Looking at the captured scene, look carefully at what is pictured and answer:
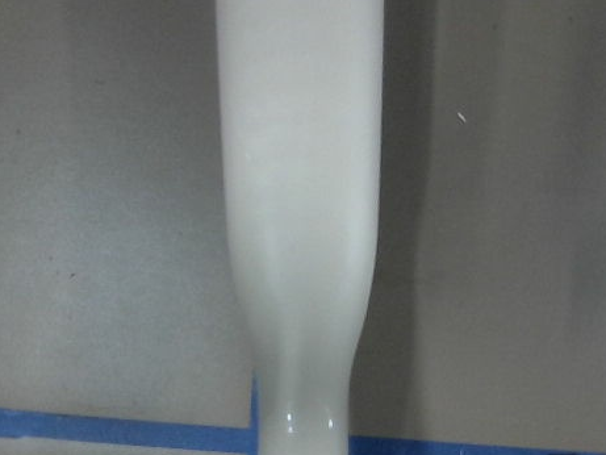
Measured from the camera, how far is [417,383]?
213 mm

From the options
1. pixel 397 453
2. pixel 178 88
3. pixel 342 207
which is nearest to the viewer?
pixel 342 207

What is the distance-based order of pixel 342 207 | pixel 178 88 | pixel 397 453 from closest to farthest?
pixel 342 207 → pixel 178 88 → pixel 397 453

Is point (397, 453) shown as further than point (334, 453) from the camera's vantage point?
Yes

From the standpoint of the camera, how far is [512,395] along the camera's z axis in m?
0.214

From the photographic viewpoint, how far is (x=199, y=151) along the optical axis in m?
0.200

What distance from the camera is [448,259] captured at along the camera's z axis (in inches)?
8.12

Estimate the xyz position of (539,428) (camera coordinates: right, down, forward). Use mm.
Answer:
(85, 72, 216)

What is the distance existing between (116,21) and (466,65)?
4.37 inches

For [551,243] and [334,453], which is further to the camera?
[551,243]

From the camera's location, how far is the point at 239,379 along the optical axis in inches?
8.35

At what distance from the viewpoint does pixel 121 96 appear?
197 mm

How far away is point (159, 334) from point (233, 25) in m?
0.113

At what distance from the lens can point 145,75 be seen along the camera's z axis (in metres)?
0.196

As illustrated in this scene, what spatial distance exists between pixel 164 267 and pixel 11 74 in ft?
0.255

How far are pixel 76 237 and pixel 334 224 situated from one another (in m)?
0.104

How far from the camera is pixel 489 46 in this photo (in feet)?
0.642

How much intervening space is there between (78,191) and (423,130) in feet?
0.377

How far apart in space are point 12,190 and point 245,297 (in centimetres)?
10.1

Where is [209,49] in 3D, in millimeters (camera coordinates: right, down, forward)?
(-29, -56, 195)

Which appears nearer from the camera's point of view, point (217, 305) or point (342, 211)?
point (342, 211)

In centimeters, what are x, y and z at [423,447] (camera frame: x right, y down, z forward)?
(4.4, 8.0, 21.7)

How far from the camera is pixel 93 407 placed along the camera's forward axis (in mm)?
214
